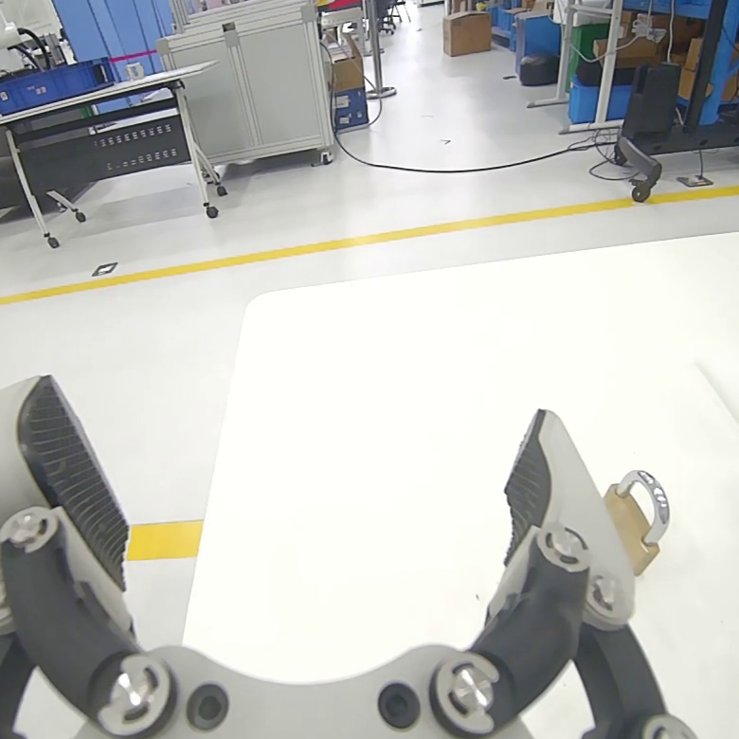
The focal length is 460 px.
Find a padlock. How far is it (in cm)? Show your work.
Pixel: (639, 533)
Endpoints: (625, 476), (658, 552)
Size in pixels = √((658 - 625)² + (552 - 476)²) = 83 px
Real size ≈ 4.4 cm
Distance from the camera = focal length · real size / size in pixels = 460 · 4.4 / 83 = 24.4 cm
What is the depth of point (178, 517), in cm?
123.1
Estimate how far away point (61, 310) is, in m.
2.197
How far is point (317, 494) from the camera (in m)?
0.334
